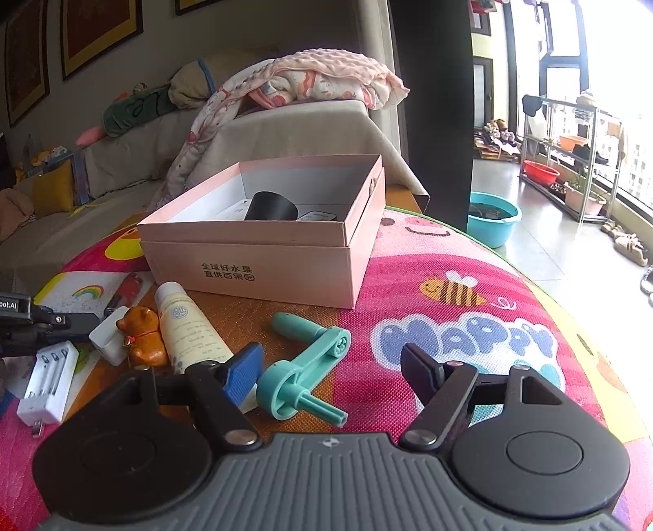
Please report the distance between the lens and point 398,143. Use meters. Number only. 0.764
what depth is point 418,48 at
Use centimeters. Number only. 71.4
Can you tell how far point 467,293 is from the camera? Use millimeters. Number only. 220
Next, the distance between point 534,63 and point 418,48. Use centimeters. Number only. 258.0
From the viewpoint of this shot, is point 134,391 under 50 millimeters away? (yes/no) no
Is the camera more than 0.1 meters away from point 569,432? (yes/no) no
